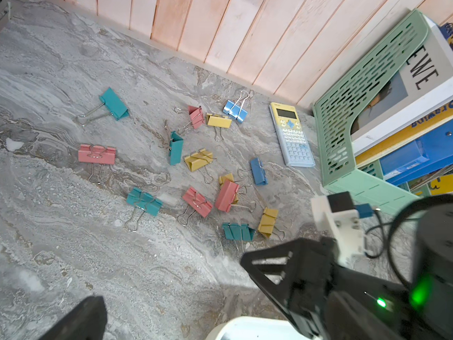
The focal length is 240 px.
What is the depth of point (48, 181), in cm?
33.2
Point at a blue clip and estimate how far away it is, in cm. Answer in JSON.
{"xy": [235, 110], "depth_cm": 51.7}
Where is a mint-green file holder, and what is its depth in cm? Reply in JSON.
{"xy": [355, 106], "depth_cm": 53.2}
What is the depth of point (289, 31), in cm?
52.5
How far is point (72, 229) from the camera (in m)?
0.32
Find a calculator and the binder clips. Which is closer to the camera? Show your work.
Calculator: pixel (292, 136), depth ≈ 55.0 cm
Binder clips: pixel (197, 202), depth ≈ 40.5 cm
Compare the depths: 40.5 < 55.0
Closer to the camera: binder clips
